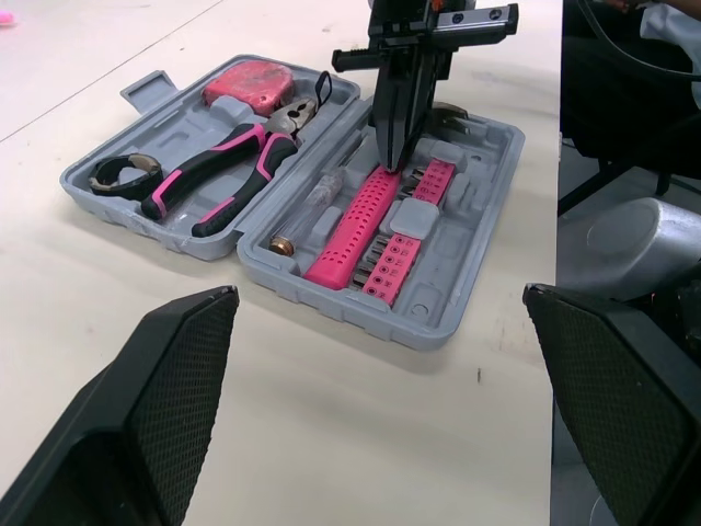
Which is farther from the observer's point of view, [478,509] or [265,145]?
[265,145]

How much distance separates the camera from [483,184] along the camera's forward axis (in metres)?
0.28

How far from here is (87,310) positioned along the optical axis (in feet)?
0.70

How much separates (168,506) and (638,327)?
82 mm

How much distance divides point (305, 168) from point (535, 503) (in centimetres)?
21.0

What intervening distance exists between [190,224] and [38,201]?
0.11m

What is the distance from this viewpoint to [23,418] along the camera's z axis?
0.18m

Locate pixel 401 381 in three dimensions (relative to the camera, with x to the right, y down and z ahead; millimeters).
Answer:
(22, 52, 193)

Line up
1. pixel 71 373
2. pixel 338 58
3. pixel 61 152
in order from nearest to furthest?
pixel 71 373 < pixel 338 58 < pixel 61 152

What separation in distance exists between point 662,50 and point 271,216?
954mm

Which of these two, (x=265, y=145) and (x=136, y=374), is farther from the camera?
(x=265, y=145)

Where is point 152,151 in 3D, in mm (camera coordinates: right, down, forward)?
(-134, -77, 284)

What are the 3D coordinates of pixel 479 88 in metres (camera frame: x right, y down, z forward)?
(0.116, -0.163, 0.387)

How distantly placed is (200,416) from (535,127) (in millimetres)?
349

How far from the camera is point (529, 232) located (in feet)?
0.86

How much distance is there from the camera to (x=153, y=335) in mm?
70

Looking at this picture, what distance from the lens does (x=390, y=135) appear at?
0.25 m

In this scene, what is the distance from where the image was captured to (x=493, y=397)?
19.0 cm

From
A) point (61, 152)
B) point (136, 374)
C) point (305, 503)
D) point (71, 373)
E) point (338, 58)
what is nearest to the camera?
point (136, 374)

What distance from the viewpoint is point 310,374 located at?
194 mm

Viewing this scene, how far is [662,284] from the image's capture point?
0.34 metres

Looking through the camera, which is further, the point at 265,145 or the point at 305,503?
the point at 265,145

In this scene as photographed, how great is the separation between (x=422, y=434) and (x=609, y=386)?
0.12 metres
